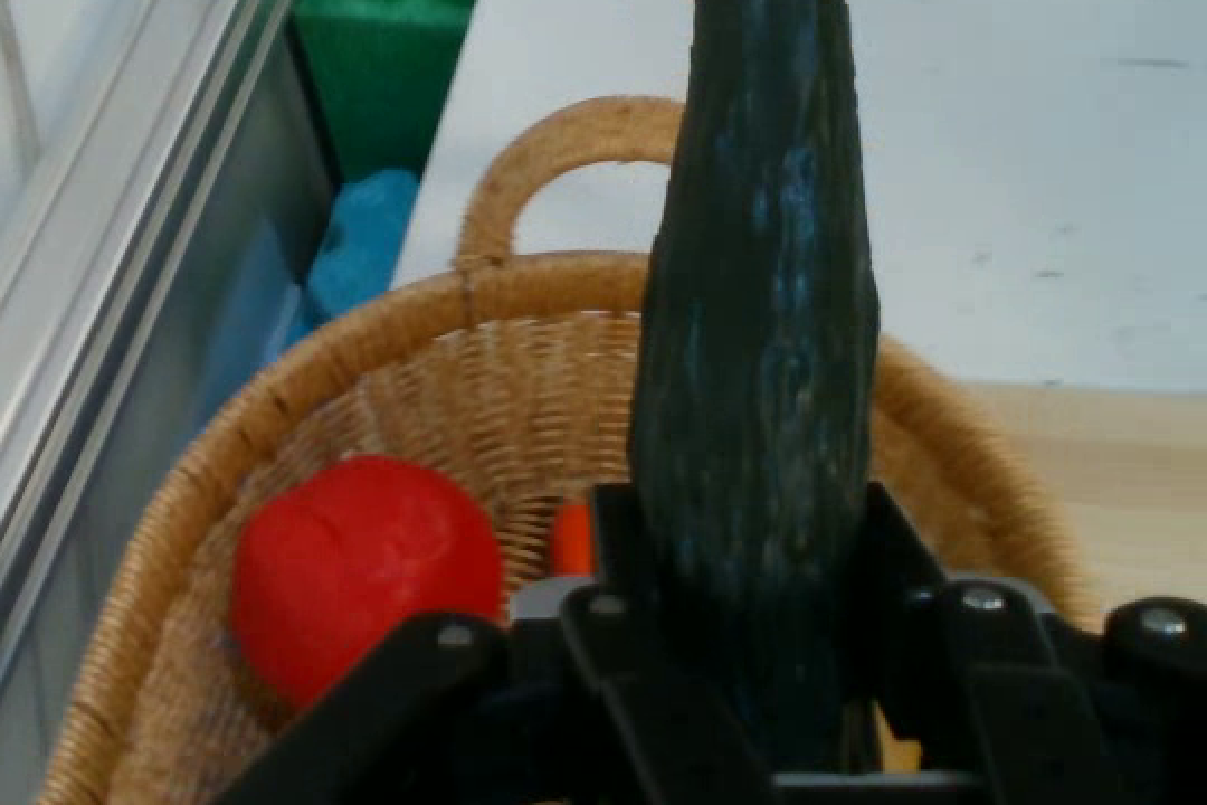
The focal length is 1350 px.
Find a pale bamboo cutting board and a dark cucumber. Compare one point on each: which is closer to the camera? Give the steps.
Pale bamboo cutting board: pixel (1120, 455), depth ≈ 45.8 cm
Dark cucumber: pixel (763, 302), depth ≈ 15.7 cm
Depths: 15.7 < 45.8
Closer: dark cucumber
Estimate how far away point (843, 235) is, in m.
0.16
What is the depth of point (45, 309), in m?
0.57
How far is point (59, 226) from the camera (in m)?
0.59
